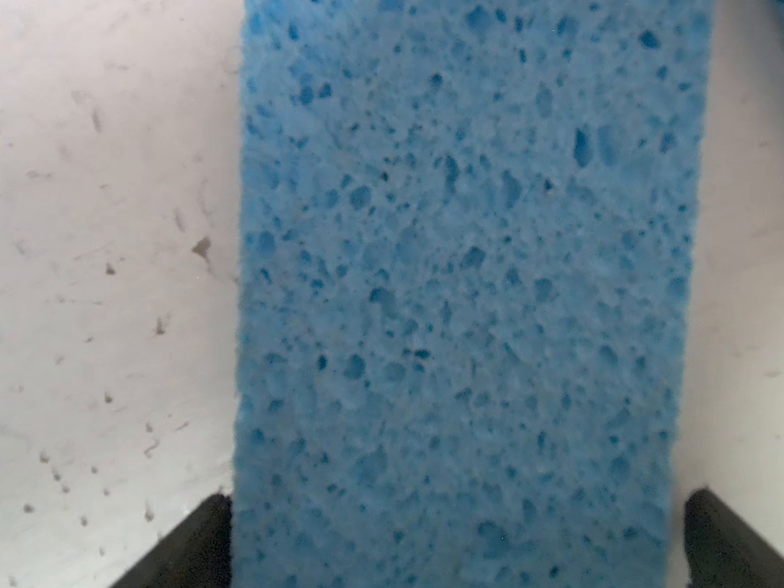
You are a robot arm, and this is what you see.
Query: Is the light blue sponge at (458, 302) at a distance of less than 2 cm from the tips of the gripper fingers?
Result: no
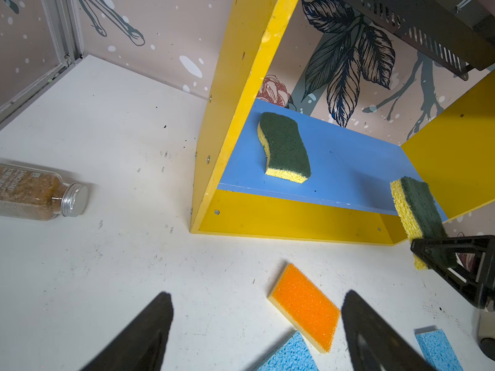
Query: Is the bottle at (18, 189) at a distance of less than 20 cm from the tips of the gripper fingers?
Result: no
